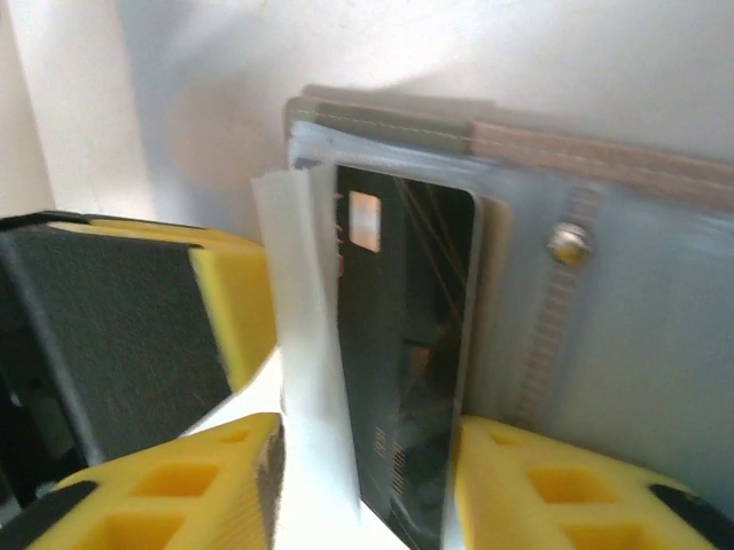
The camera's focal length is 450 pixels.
(1) How far from the surface at (657, 154) is the dark glossy credit card at (407, 344) in mm? Format: JSON
Solution: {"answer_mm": 55}
(2) How far from the surface at (398, 172) is the metal stud at (564, 241) in mm? Format: JSON
Solution: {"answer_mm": 37}
(3) How far from the surface at (359, 408) is the surface at (415, 72) in mm? Format: JSON
Solution: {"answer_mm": 77}
(4) How far from the surface at (119, 206) is the surface at (315, 311) in mm? Format: JSON
Solution: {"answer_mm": 229}
(5) From the viewpoint of this shot, is the metal stud at (564, 241) under 200 millimetres away? Format: JSON
Solution: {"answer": true}
